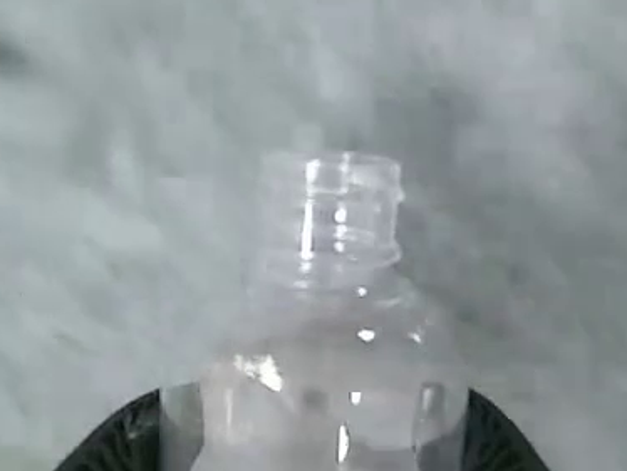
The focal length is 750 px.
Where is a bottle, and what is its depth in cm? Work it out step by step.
Location: (310, 448)
Edges: (164, 417), (461, 425)
Size in pixels = √((461 − 164)² + (425 − 417)²) = 297 px
True size ≈ 4.7 cm
Depth = focal length × true size / size in pixels = 750 × 4.7 / 297 = 11.9 cm
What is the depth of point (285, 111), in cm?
11.5
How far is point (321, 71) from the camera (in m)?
0.11
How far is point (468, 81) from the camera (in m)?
0.11
